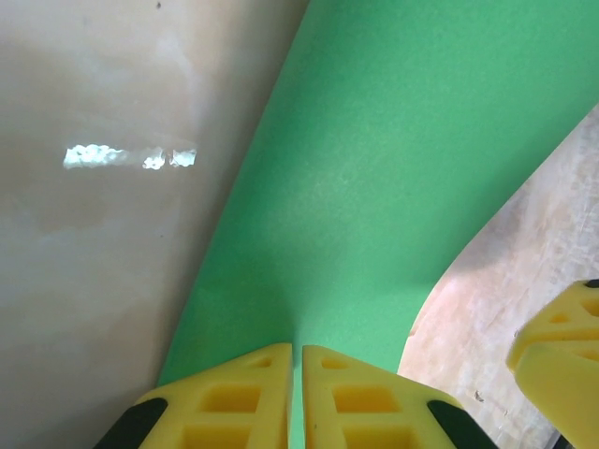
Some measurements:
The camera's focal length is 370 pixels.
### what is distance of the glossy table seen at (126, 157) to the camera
approximately 0.060 meters

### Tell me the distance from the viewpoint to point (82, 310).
approximately 0.060 meters

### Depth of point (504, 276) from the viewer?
approximately 0.194 meters

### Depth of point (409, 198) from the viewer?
approximately 0.111 meters

